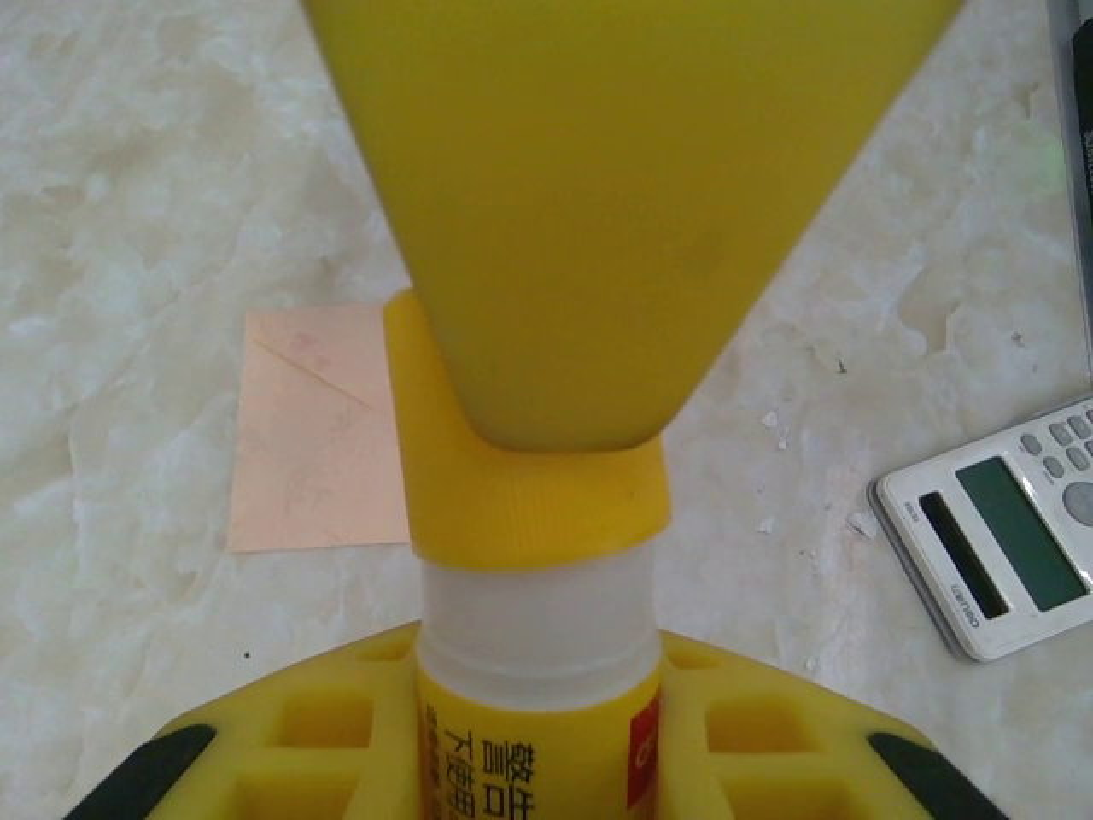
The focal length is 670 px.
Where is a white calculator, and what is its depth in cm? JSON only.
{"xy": [987, 521], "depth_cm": 26.4}
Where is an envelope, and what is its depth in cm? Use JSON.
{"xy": [316, 482], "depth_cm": 28.4}
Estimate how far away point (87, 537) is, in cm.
27.6
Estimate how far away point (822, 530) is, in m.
0.28
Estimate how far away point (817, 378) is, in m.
0.30
